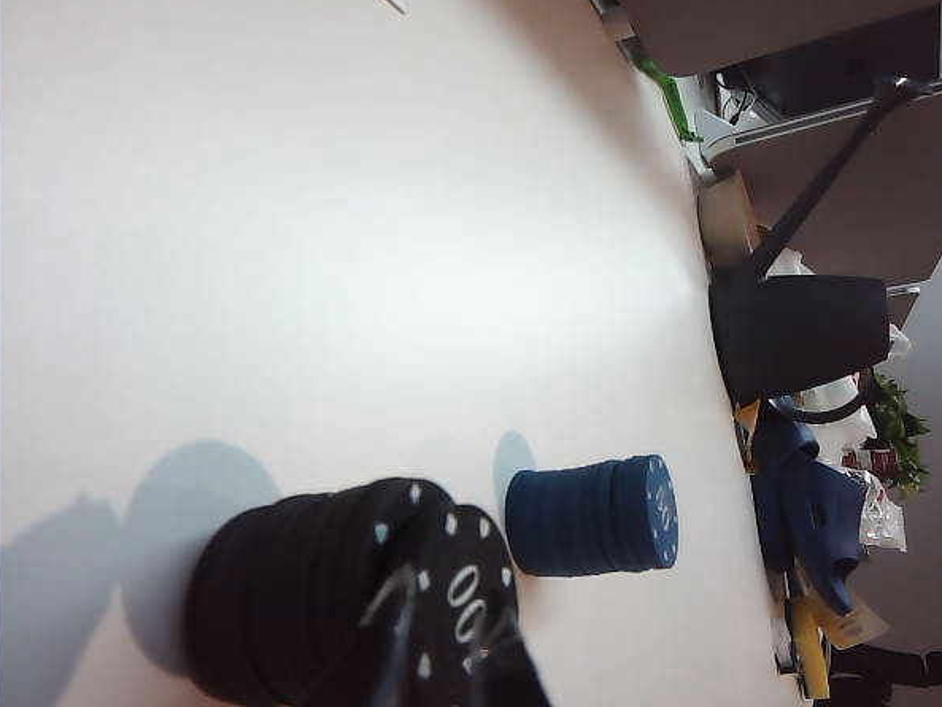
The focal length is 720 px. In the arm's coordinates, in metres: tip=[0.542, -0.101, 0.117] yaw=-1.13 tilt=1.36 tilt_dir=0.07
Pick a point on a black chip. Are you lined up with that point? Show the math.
Black chip: pixel (451, 558)
Spot straight below the gripper: (110, 662)
Gap right in the picture ≈ 0.021 m
Gap up in the picture ≈ 0.017 m
Picture right, in the arm's axes = (cos(yaw), sin(yaw)) = (cos(-1.13), sin(-1.13)) = (0.427, -0.904)
Picture up, in the arm's axes = (-sin(yaw), cos(yaw)) = (0.904, 0.427)
Move = gap right × picture right + gap up × picture up = 0.021 × (0.427, -0.904) + 0.017 × (0.904, 0.427) = (0.024, -0.012) m
New position = tip + move = (0.542, -0.101) + (0.024, -0.012) = (0.566, -0.113) m
Distance to move = √(0.024² + (-0.012)²) = 0.027 m
Lined up (within 0.02 m)? 0.027 ≥ 0.02, so no
